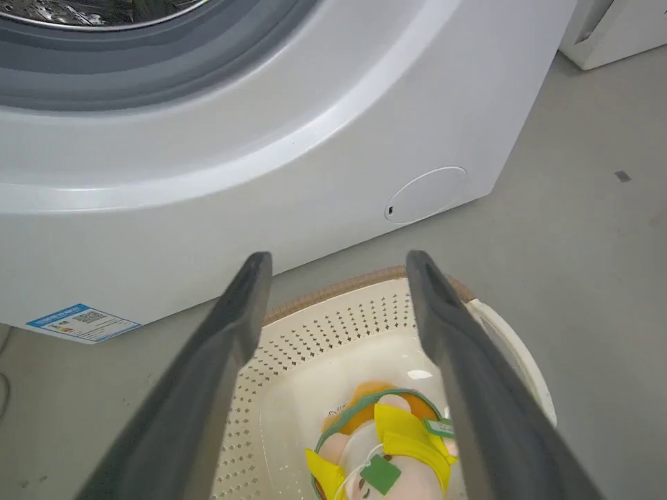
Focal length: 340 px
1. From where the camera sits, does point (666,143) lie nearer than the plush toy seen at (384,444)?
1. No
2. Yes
1.
